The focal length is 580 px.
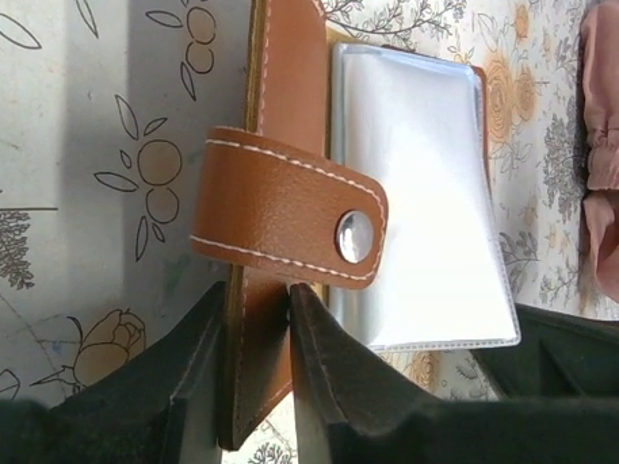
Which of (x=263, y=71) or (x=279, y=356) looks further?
(x=279, y=356)

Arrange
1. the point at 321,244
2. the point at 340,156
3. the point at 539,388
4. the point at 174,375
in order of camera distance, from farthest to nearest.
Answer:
the point at 539,388
the point at 340,156
the point at 321,244
the point at 174,375

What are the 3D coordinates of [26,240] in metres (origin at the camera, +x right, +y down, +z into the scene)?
(-0.055, 0.002, 0.110)

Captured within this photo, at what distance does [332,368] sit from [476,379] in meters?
0.214

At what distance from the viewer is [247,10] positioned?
154mm

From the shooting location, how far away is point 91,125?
0.392 ft

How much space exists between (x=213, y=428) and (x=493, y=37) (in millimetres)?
253

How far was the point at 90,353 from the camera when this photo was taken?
122 mm

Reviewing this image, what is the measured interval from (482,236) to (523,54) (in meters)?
0.166

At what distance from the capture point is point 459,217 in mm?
196

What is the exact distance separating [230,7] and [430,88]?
0.247 ft

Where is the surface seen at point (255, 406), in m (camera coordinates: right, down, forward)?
(-0.012, 0.037, 0.123)

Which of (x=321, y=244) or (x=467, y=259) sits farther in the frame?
(x=467, y=259)

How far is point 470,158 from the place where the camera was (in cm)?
20.1

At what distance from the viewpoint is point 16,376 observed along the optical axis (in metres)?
0.110

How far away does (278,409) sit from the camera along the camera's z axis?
0.173m

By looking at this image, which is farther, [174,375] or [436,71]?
[436,71]

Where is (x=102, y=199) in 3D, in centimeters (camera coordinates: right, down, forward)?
(-4.5, -0.7, 12.2)

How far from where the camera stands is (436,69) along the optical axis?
19.6 cm

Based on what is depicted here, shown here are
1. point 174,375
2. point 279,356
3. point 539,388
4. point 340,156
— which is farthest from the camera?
point 539,388

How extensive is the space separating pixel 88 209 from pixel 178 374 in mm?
51

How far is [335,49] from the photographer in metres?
0.178

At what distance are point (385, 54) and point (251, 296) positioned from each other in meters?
0.103
